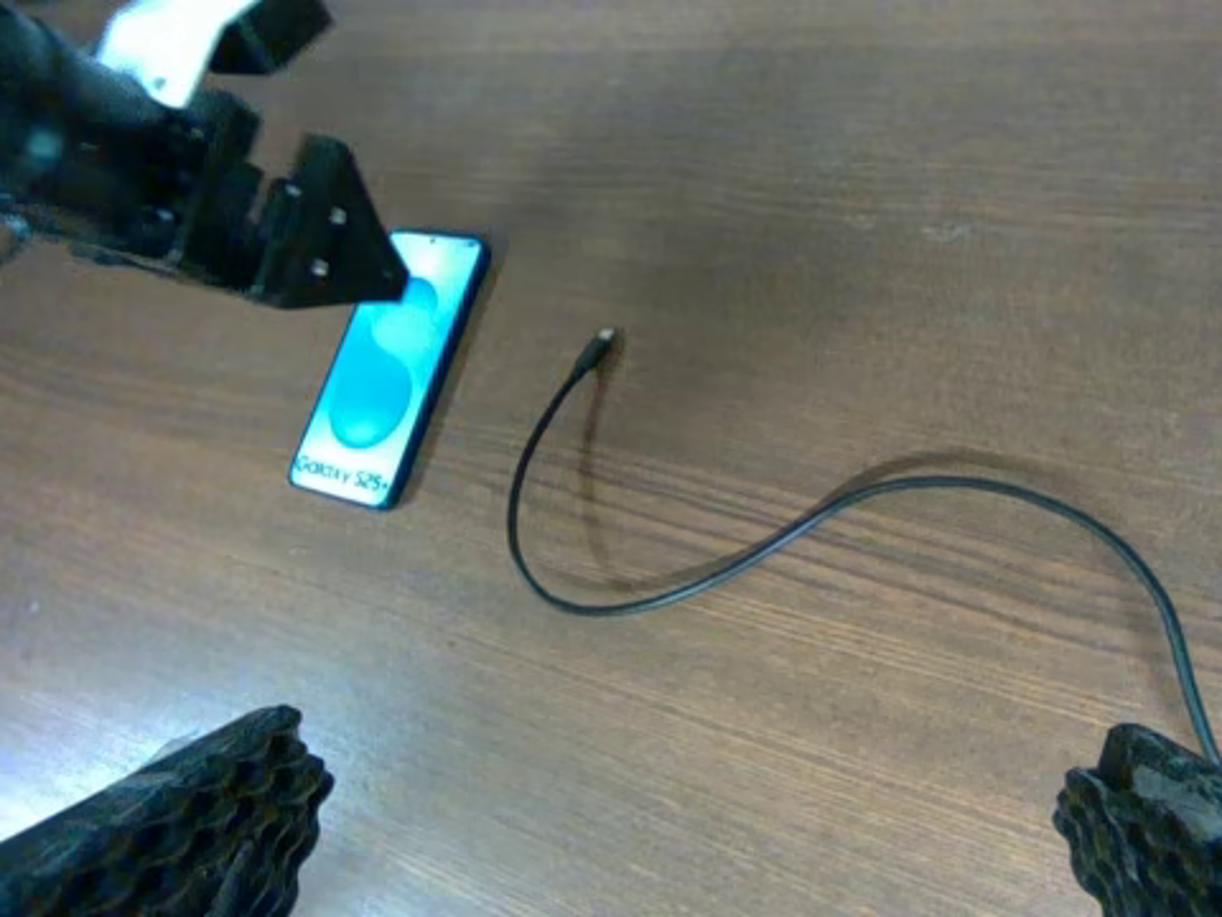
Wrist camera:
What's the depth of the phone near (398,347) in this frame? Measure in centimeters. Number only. 45.2
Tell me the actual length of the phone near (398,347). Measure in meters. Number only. 0.156
